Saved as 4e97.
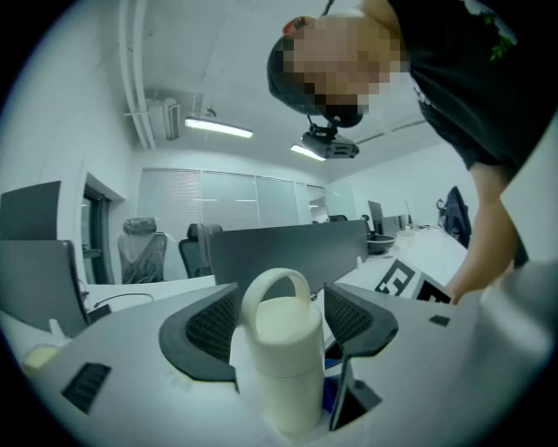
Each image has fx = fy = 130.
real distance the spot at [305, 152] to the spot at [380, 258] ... 2.93 m
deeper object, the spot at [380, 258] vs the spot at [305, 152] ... the spot at [305, 152]
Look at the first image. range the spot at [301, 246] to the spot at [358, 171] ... 4.18 m
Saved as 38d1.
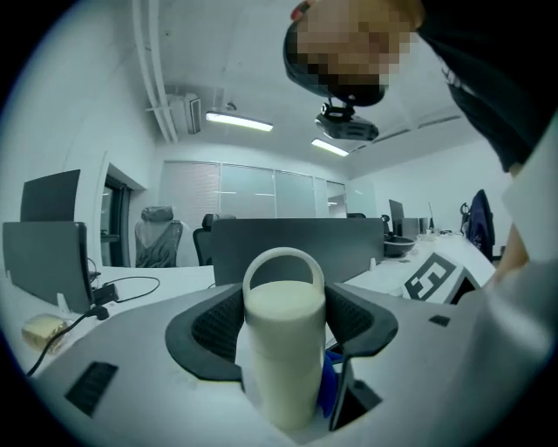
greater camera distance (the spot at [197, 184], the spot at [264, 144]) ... the spot at [264, 144]
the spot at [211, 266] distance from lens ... 0.75 m
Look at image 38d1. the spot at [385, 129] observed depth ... 2.57 m
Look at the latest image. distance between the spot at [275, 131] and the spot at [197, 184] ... 2.26 m
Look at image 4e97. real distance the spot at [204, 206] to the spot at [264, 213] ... 1.27 m
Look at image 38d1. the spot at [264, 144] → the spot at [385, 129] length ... 3.27 m
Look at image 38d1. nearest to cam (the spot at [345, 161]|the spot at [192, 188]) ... the spot at [192, 188]
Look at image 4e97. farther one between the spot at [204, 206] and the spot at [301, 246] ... the spot at [204, 206]
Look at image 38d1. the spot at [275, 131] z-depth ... 2.97 m
